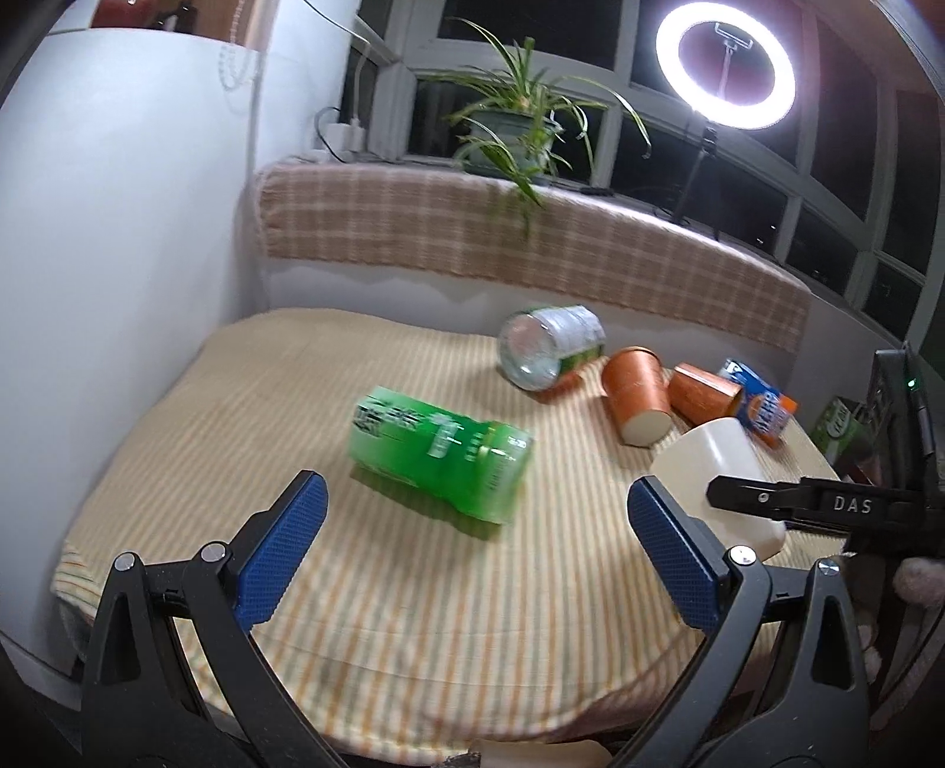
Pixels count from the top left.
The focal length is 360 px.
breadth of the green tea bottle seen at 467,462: 2.1 inches
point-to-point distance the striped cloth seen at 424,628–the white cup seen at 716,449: 7.9 inches
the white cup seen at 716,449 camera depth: 7.2 inches
